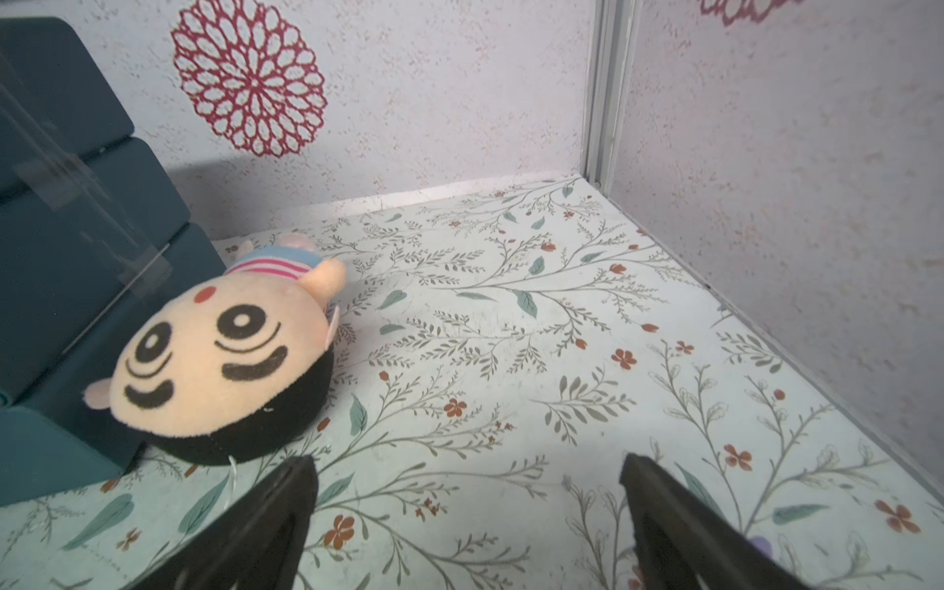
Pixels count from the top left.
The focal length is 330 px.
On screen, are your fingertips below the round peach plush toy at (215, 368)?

yes

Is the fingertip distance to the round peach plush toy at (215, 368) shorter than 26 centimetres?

yes

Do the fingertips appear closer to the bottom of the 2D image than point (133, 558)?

no

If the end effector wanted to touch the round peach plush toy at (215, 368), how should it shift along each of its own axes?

left by 13.4 centimetres, down by 2.4 centimetres, forward by 7.4 centimetres

